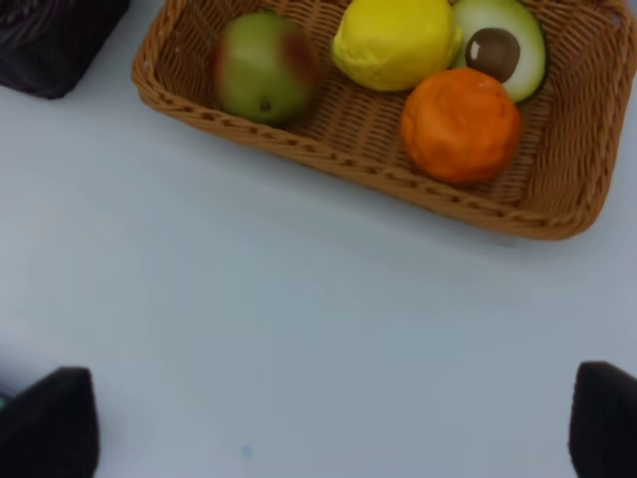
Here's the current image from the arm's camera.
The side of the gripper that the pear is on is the left.
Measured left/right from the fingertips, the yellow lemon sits 43 mm to the right.
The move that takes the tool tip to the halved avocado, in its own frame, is 116 mm to the right, 44 mm up and 311 mm forward.
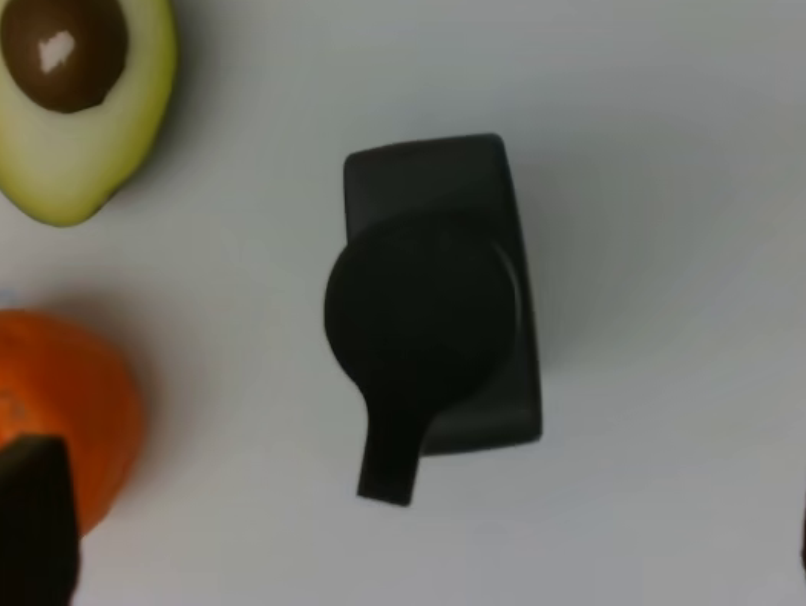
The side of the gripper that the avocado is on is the left.
